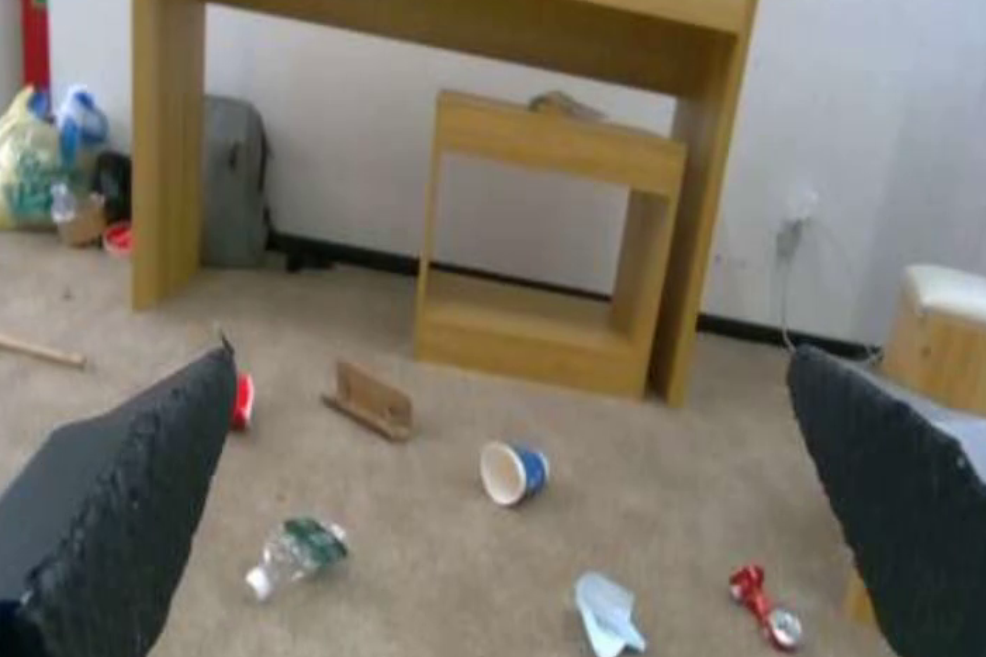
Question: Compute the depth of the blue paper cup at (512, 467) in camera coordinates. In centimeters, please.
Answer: 118.3 centimeters

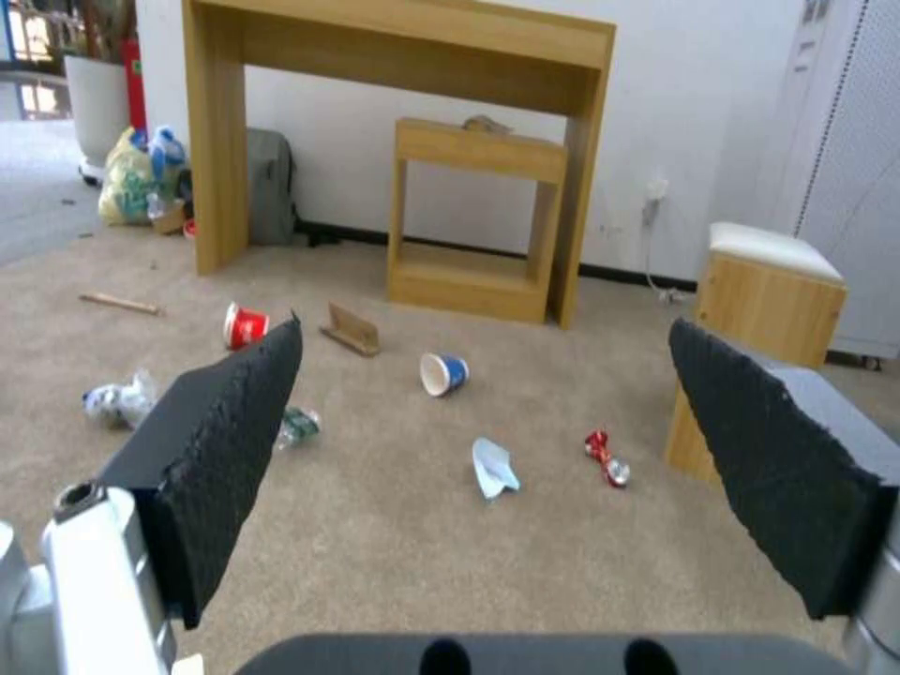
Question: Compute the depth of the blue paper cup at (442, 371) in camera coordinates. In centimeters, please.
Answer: 116.2 centimeters

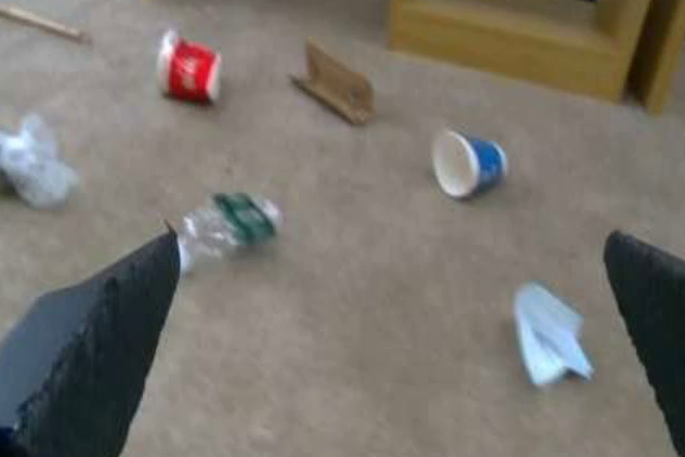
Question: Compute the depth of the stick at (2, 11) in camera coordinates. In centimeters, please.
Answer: 117.9 centimeters

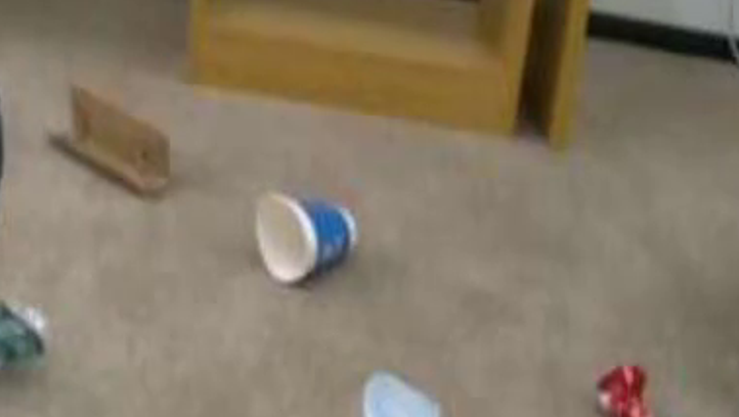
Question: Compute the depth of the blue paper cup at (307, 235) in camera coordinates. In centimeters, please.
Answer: 116.1 centimeters

